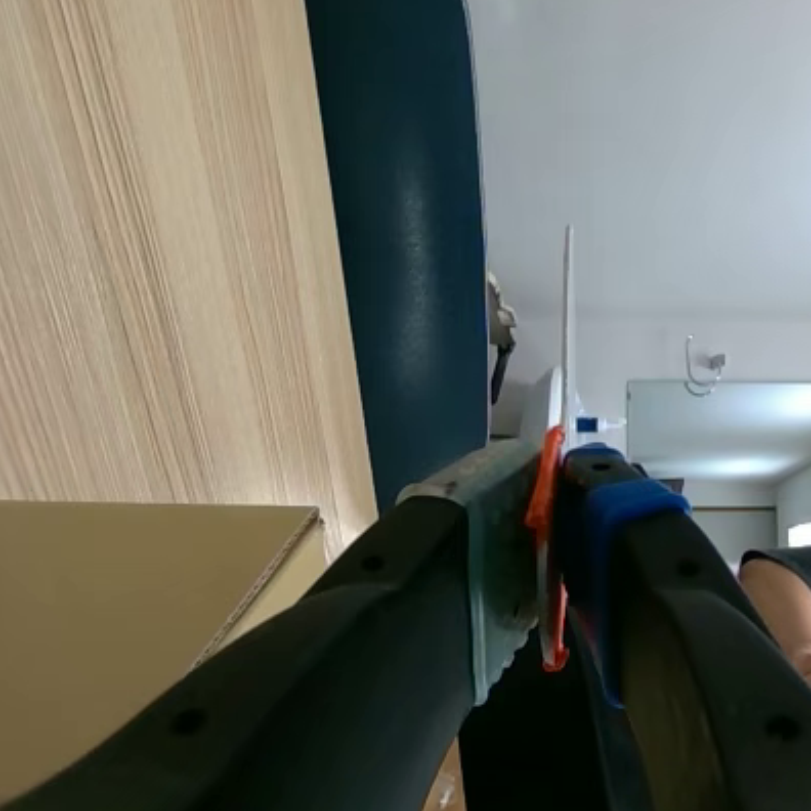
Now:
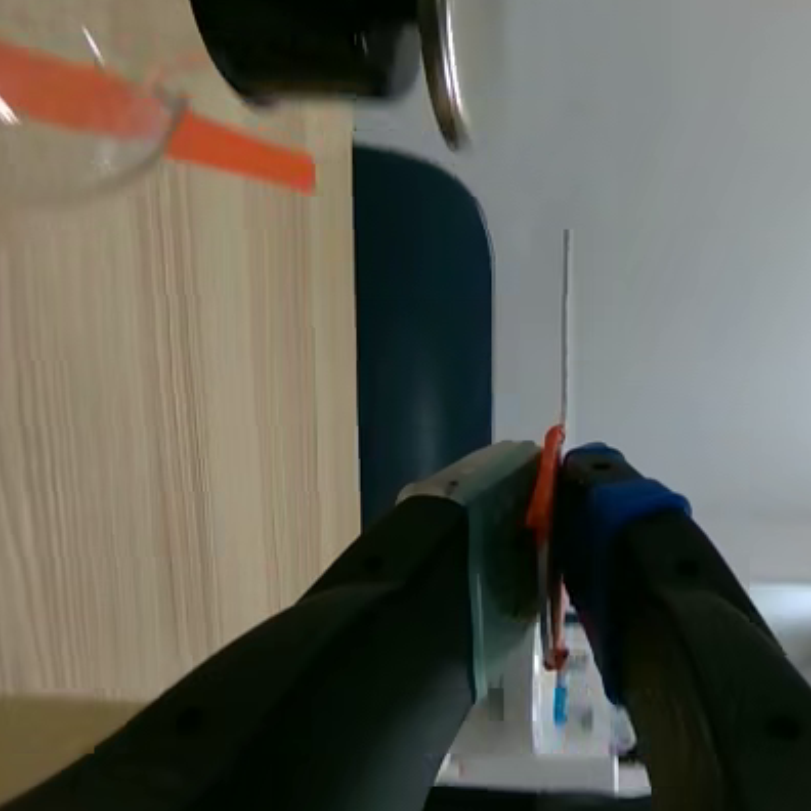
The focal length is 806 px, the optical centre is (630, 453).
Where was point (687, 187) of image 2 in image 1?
out of view
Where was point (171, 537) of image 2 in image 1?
[130, 335]
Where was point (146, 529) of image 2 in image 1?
[98, 325]
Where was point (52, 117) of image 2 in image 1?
out of view
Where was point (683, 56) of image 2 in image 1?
out of view
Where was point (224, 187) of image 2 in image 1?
out of view
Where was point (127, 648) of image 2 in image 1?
[101, 452]
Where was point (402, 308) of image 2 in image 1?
[369, 79]
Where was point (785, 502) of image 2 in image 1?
[795, 300]
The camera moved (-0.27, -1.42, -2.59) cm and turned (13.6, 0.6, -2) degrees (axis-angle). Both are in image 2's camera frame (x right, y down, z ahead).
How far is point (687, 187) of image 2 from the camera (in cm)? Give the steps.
In image 1: out of view, so can't triangulate
Depth ≈ 129.8 cm
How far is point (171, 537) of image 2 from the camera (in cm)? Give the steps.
In image 1: (130, 335)
Lens distortion: too large to triangulate
Depth ≈ 32.0 cm
